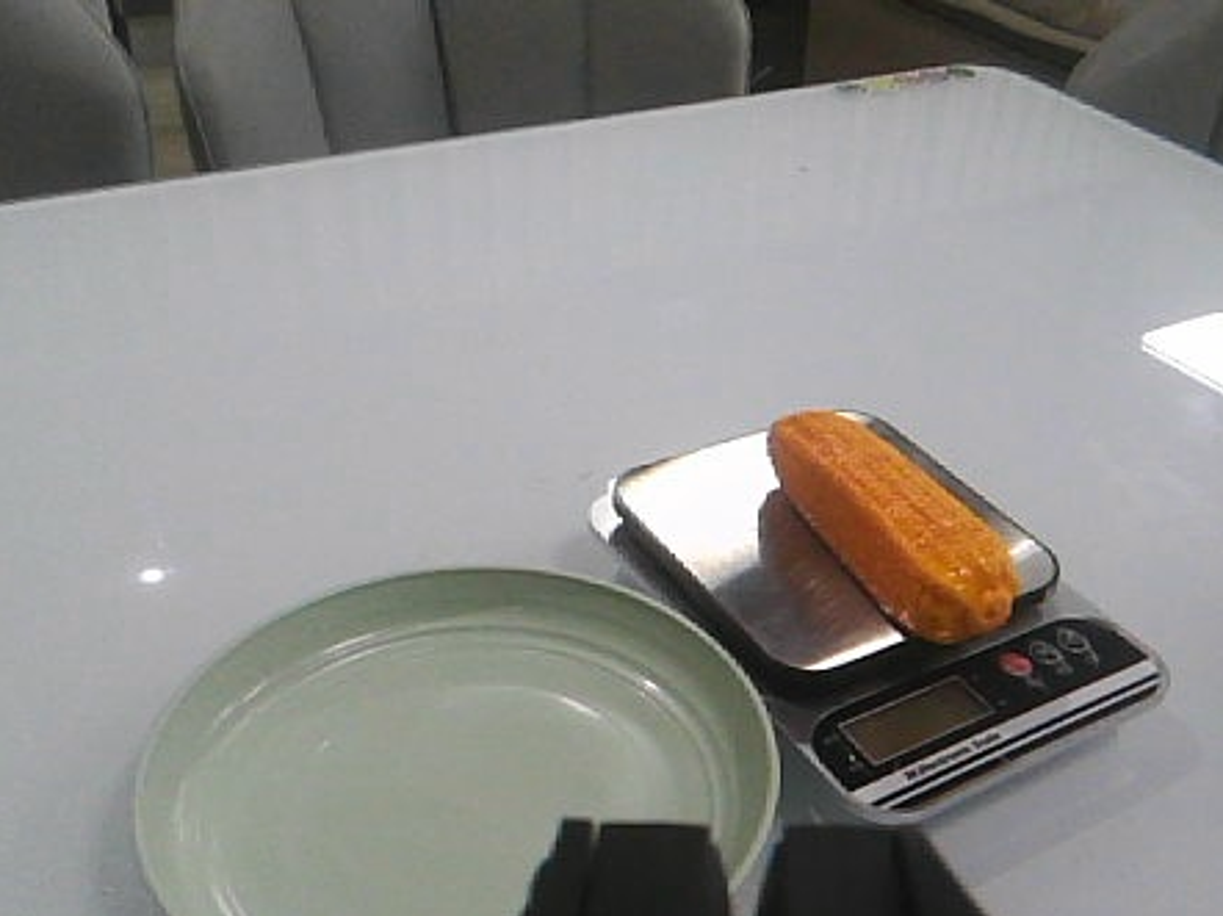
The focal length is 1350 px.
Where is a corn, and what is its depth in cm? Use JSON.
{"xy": [920, 552], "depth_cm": 46.1}
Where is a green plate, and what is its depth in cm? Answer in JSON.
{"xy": [361, 787], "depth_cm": 44.5}
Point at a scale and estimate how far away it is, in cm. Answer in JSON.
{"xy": [906, 720], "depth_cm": 46.7}
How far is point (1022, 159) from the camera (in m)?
0.984
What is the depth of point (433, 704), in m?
0.479
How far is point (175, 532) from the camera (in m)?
0.564
